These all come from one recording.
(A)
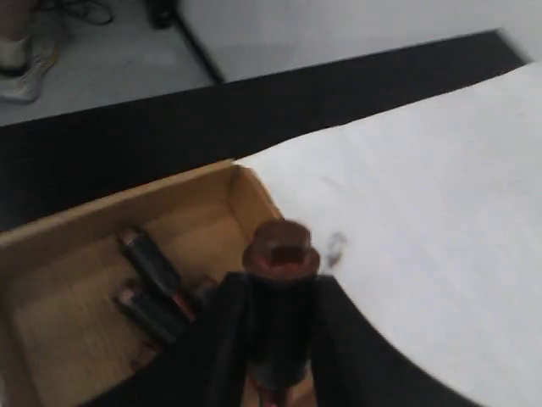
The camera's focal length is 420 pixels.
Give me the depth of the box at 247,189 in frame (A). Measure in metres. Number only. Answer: 0.274
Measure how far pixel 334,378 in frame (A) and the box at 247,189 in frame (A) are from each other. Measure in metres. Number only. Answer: 0.197
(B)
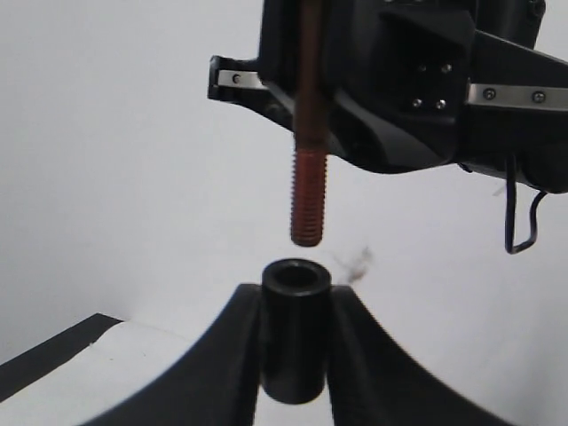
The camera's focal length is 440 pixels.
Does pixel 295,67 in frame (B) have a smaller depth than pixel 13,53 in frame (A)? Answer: Yes
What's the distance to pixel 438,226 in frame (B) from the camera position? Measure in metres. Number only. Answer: 0.646
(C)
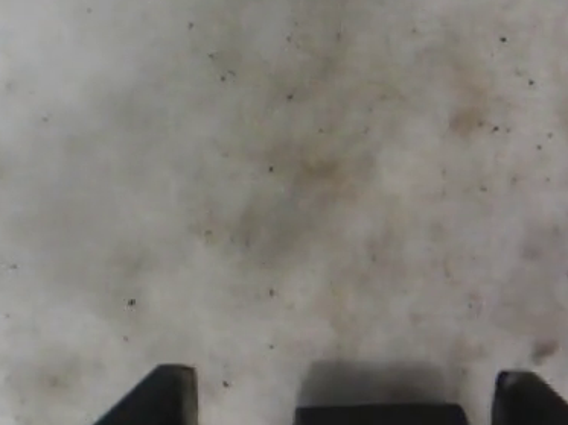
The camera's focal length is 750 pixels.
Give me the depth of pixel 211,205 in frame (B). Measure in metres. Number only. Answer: 0.761
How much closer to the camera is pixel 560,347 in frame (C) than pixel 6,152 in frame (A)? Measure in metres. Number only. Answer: 0.108
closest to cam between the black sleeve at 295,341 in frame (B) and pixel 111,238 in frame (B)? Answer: black sleeve at 295,341 in frame (B)
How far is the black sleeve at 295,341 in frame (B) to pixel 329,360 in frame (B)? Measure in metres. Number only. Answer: 0.012
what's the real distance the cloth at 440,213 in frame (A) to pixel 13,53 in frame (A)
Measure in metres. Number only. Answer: 1.021
